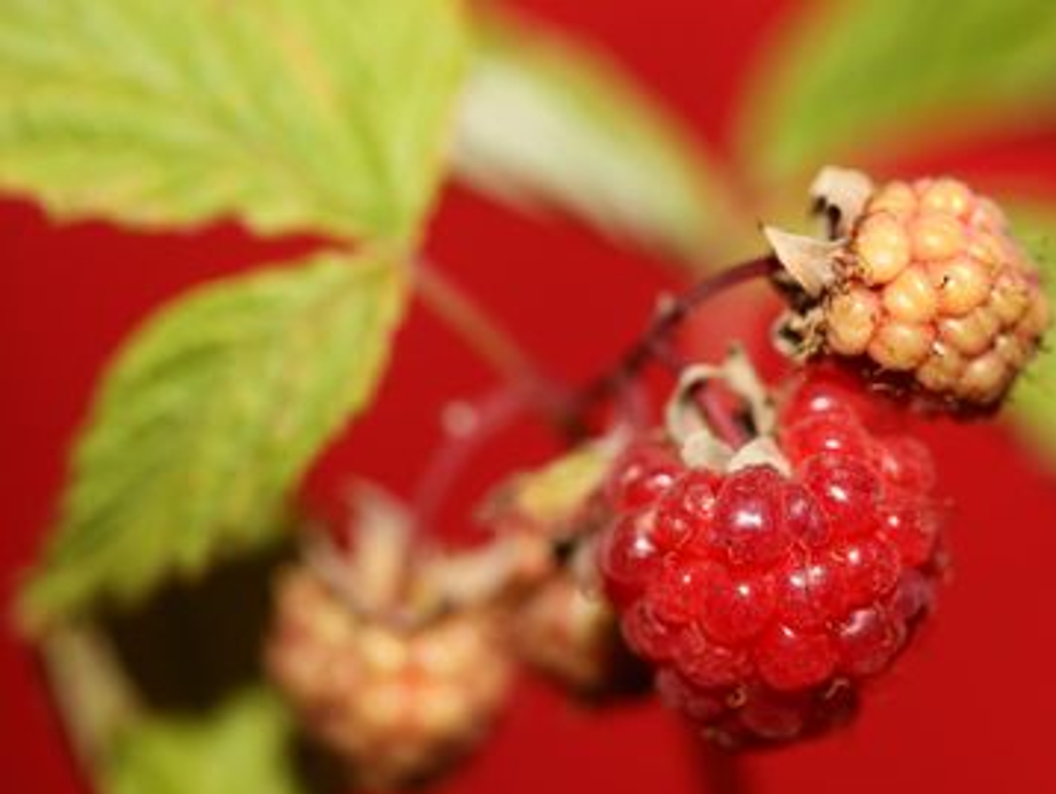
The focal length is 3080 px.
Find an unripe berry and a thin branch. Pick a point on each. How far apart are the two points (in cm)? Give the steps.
Unripe berry: pixel (396, 647), depth ≈ 16.4 cm
Thin branch: pixel (668, 326), depth ≈ 14.6 cm
Offset in the image plane ≈ 2.2 cm
Depth offset = 16.4 - 14.6 = 1.8 cm
Distance = sqrt(offset in the image plane^2 + depth offset^2) = sqrt(2.2^2 + 1.8^2) = 2.8 cm
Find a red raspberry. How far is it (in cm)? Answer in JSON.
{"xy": [777, 568], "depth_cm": 13.9}
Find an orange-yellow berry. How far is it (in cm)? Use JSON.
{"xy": [933, 296], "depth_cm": 13.7}
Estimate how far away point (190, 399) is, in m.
0.155
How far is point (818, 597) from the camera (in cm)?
13.8
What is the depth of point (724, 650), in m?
0.139
